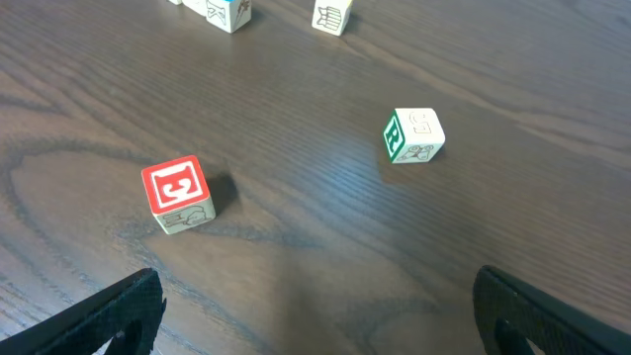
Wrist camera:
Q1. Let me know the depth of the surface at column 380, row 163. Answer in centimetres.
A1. 23.8

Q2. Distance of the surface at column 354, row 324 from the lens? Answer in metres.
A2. 0.181

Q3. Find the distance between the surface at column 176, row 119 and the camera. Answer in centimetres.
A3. 23.0

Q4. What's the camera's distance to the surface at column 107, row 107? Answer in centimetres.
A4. 22.6

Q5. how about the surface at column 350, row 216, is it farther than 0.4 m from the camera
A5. No

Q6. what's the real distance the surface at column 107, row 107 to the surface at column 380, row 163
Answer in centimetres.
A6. 20.1

